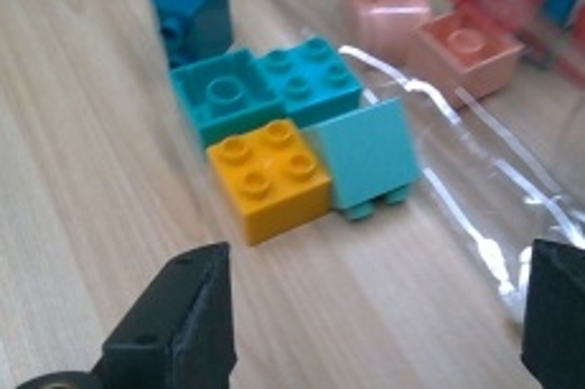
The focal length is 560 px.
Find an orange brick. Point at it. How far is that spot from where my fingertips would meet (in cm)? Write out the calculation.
Where the fingertips would meet: at (378, 274), depth ≈ 11.2 cm
Orange brick: at (273, 179), depth ≈ 18.0 cm
Forward = object depth - fingertip depth = 18.0 - 11.2 = 6.8 cm
Right of the fingertips ≈ -2.9 cm
Down from the fingertips ≈ -2.7 cm
Straight-line distance = sqrt(forward^2 + right^2 + down^2) = sqrt(6.8^2 + (-2.9)^2 + (-2.7)^2) = 7.9 cm
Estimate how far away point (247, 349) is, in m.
0.169
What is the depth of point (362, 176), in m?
0.184
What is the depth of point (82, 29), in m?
0.243
